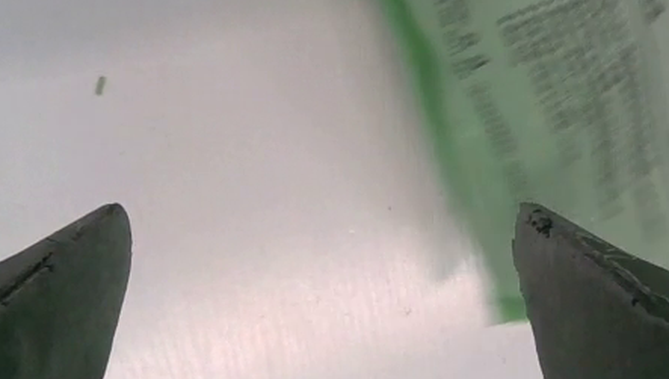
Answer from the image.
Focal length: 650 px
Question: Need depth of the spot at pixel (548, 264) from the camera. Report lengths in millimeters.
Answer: 128

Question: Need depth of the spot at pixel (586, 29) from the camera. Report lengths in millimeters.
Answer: 196

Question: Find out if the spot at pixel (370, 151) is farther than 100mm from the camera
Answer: yep

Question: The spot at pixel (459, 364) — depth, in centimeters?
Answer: 33.4

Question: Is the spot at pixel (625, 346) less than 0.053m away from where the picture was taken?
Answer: nope

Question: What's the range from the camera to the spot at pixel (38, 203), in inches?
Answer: 10.6

